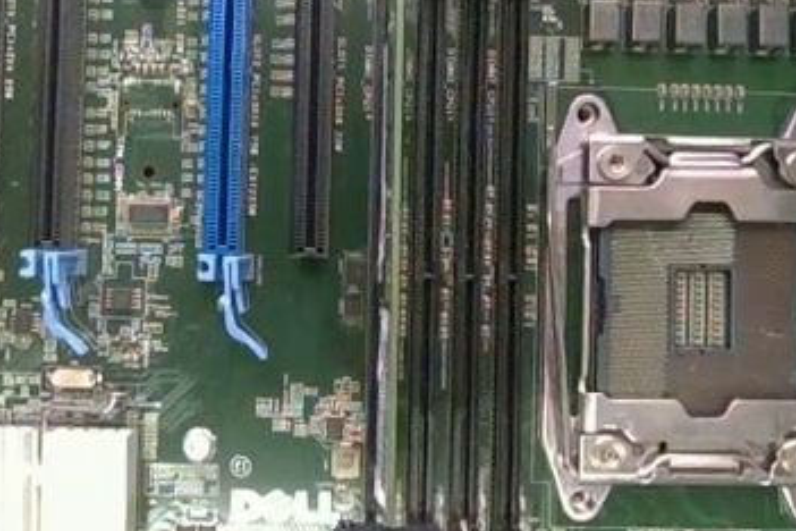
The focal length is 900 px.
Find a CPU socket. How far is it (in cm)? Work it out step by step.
Position in the image: (704, 348)
Endpoints: (707, 483), (710, 138)
Apparent size = √((710 - 707)² + (483 - 138)²) = 345 px
Real size ≈ 8.3 cm
Distance from the camera = focal length × real size / apparent size = 900 × 8.3 / 345 = 21.7 cm
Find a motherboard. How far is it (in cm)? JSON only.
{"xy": [472, 114], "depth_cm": 21.8}
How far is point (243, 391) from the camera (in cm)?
21.7
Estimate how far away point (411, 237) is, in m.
0.217
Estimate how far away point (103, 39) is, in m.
0.219
